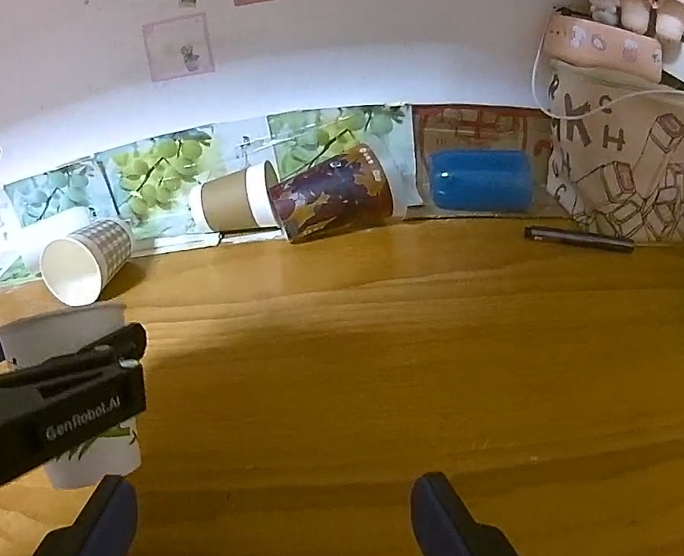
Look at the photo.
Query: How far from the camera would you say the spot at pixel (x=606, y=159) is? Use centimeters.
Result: 39.0 cm
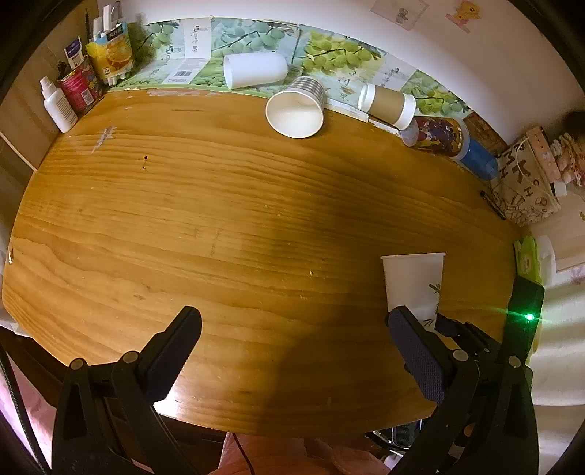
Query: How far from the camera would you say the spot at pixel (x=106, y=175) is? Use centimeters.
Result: 21.4 cm
